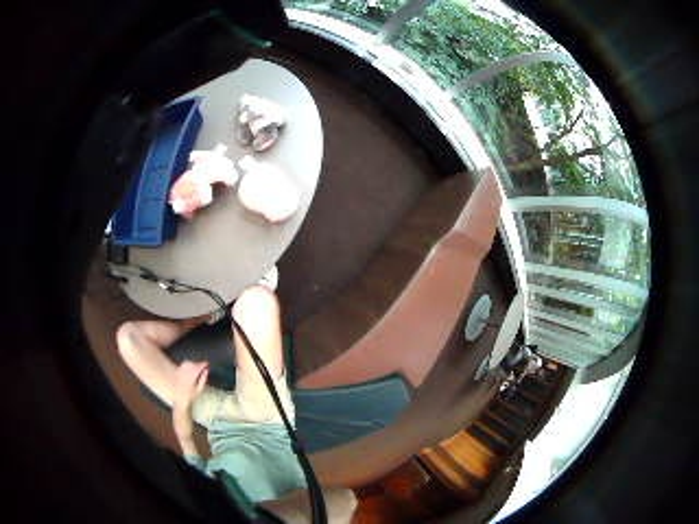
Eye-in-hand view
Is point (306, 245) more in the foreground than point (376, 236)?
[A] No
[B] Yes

[B]

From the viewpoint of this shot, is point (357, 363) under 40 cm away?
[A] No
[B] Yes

[A]

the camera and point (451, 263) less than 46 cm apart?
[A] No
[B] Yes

[A]

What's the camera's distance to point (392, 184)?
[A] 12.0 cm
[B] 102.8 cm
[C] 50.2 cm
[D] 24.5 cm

[B]

